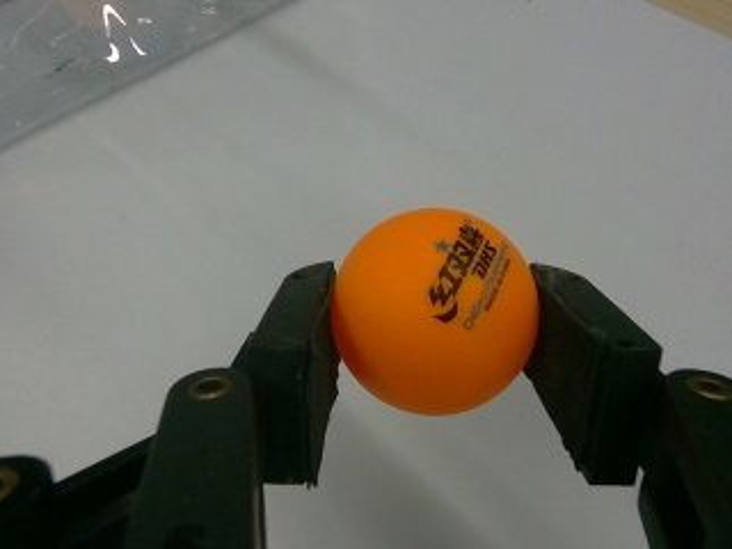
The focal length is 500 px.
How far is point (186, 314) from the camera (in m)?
0.181
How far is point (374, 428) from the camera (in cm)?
16.2
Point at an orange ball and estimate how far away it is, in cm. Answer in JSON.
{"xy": [435, 303], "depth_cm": 7.8}
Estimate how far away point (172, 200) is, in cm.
20.8
